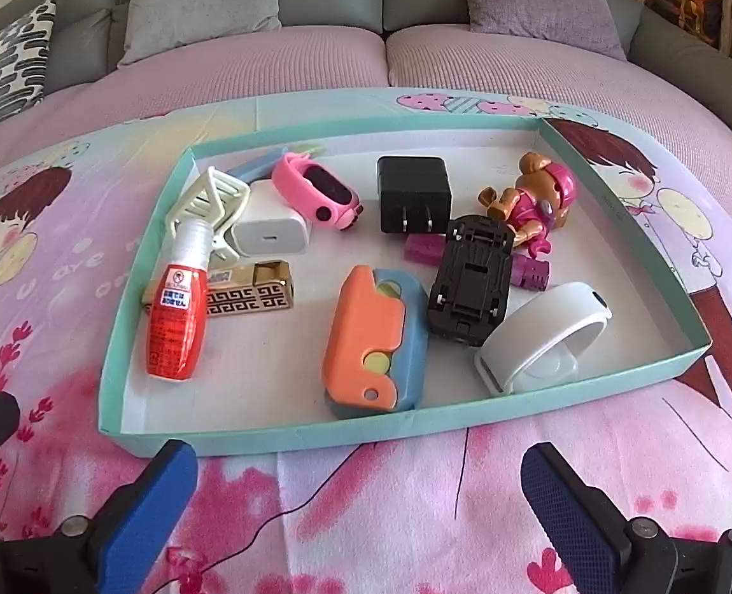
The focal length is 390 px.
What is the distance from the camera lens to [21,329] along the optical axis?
193 mm

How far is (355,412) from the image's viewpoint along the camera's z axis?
14.9 centimetres

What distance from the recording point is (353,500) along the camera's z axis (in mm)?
134

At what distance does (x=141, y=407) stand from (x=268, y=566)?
96mm

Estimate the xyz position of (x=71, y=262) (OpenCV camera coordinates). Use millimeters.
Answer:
(-222, -31, 235)

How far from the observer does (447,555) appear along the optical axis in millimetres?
118

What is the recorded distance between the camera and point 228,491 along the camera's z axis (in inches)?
5.33

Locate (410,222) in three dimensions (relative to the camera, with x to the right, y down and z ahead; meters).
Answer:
(0.024, -0.040, 0.205)

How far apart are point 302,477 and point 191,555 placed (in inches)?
2.20

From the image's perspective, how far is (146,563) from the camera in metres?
0.063

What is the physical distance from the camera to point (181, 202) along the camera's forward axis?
0.204 metres

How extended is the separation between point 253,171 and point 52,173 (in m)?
0.315

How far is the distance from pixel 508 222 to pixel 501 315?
72 mm

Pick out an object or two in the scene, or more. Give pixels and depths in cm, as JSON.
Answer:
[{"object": "red bottle", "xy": [177, 320], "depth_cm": 15.7}, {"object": "cream clip", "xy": [209, 199], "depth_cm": 19.1}, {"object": "upside-down black toy car", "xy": [469, 282], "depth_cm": 16.8}, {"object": "gold patterned bar", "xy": [247, 294], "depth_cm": 18.3}, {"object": "tray", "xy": [247, 441], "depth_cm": 13.0}, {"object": "orange-blue case", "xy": [373, 339], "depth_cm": 15.7}]

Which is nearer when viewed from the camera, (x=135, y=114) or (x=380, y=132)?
(x=380, y=132)

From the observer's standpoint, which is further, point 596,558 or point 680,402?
point 680,402

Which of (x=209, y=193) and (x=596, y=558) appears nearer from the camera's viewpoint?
(x=596, y=558)

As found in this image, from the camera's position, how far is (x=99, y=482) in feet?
0.431
